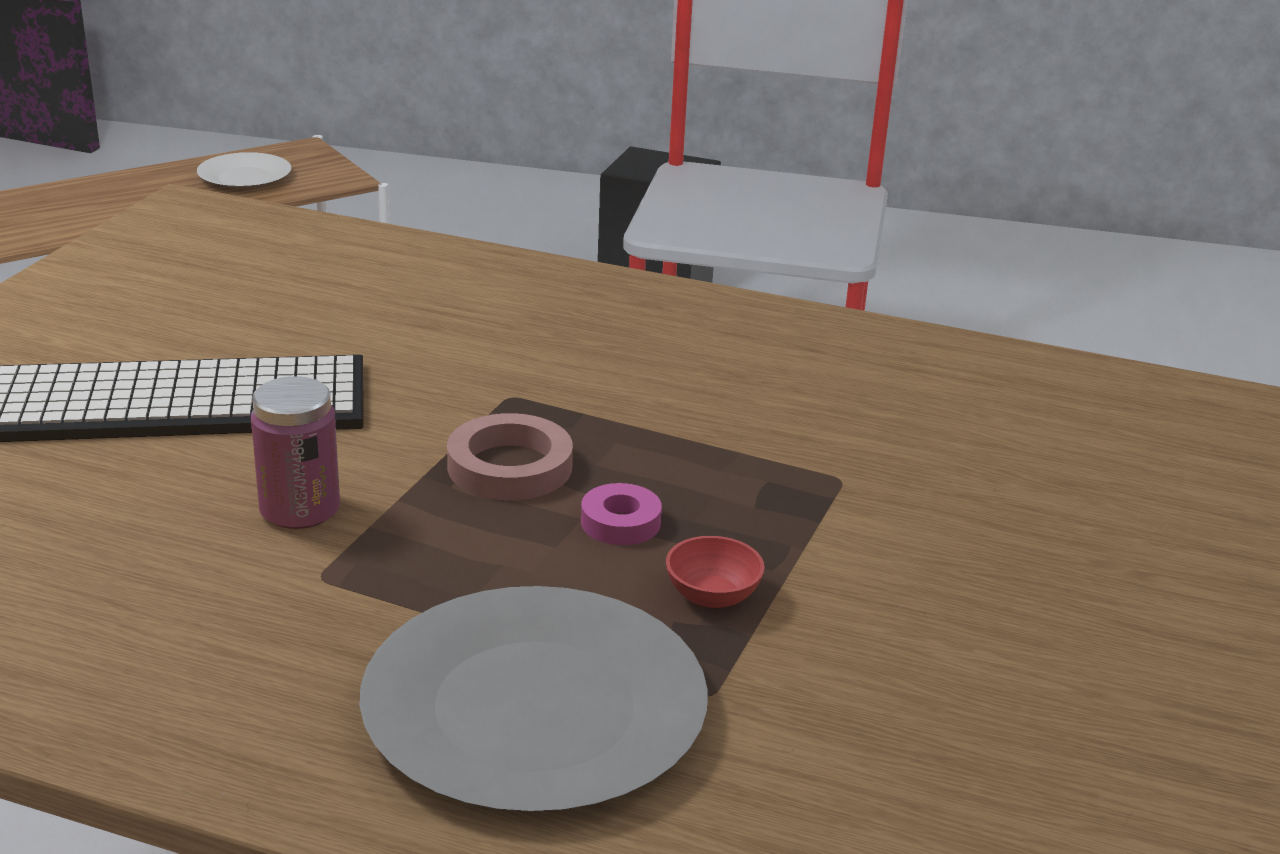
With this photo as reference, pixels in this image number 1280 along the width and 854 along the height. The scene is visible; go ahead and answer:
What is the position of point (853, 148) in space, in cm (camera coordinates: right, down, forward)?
(54.8, -71.5, 410.1)

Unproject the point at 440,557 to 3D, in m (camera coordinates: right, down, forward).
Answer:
(-0.167, 0.109, 1.339)

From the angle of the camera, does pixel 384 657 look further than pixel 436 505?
No

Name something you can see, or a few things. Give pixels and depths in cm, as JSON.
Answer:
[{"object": "keyboard", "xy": [160, 396], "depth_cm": 152.1}]

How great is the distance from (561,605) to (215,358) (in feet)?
1.837

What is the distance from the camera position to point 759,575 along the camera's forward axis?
4.210 ft

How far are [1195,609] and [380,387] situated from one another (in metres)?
0.790

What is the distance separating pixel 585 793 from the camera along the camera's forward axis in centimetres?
108.0

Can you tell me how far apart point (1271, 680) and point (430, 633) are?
65.5cm

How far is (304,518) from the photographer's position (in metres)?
1.357

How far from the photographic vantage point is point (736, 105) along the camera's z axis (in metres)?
4.104

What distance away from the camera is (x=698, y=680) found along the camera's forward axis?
1.186 m

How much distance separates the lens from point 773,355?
1.687m

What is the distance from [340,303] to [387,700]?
27.39 inches

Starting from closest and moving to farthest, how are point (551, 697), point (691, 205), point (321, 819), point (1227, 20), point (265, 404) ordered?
point (321, 819), point (551, 697), point (265, 404), point (691, 205), point (1227, 20)

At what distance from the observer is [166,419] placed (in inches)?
58.66

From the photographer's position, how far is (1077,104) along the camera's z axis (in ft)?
12.922

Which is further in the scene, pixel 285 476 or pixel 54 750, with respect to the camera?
pixel 285 476
